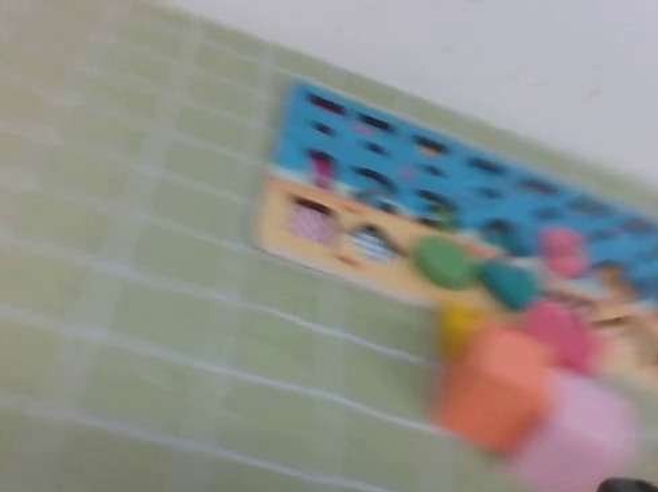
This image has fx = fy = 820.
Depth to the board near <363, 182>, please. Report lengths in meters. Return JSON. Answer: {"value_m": 0.441}
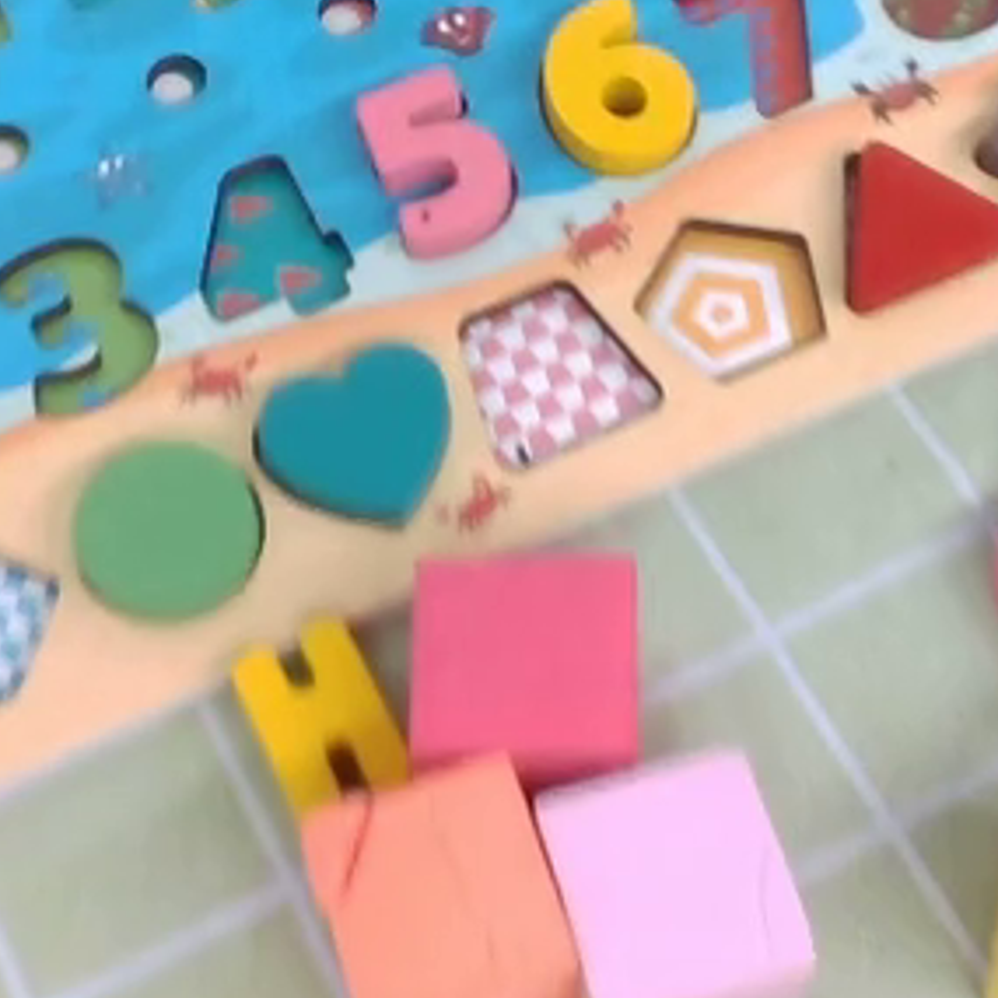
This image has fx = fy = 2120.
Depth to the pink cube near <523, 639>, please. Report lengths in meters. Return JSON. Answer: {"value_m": 0.344}
